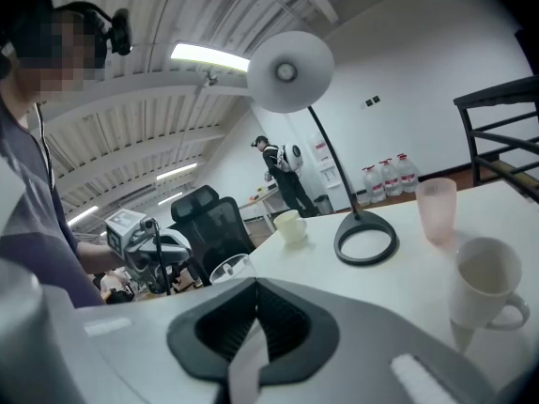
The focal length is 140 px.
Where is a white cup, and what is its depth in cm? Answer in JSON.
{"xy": [289, 223], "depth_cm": 43.2}
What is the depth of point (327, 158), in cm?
201.0
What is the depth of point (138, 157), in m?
2.23
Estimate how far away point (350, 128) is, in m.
1.73
